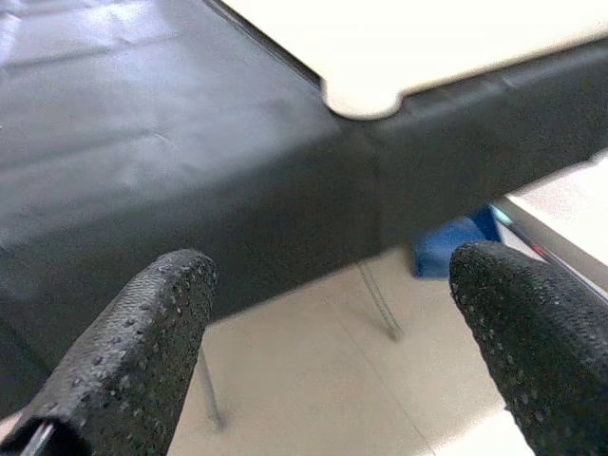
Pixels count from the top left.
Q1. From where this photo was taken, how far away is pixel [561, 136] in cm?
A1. approximately 37.6cm

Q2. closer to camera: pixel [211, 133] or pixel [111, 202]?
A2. pixel [111, 202]

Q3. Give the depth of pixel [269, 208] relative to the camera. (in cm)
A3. approximately 26.8cm

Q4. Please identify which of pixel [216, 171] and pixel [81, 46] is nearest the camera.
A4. pixel [216, 171]

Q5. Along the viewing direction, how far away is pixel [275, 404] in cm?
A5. approximately 84.2cm

